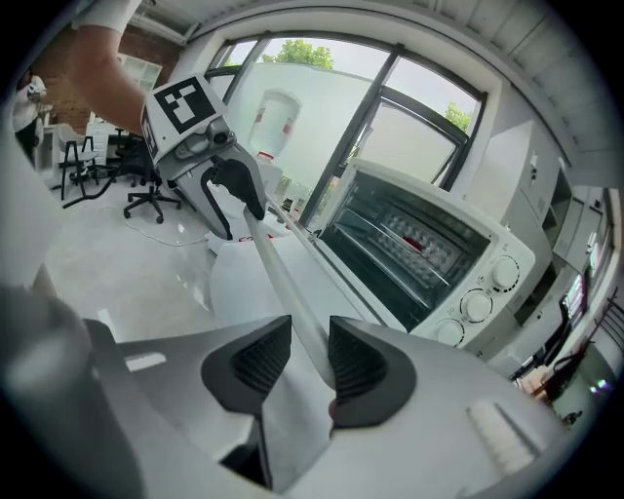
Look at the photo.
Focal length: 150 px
The spot at (311,156) is at a depth of 123 cm.
The spot at (419,311) appears at a camera distance of 23 cm.
From where the picture was taken, the spot at (210,251) is about 113 cm away.
Between the spot at (429,206) and the spot at (396,168), the one lying at greater depth is the spot at (396,168).
The 3D distance between the spot at (396,168) and the spot at (210,251) comes to 179 cm.
From the camera's viewpoint, the farther of the spot at (229,181) and the spot at (307,168) is the spot at (307,168).
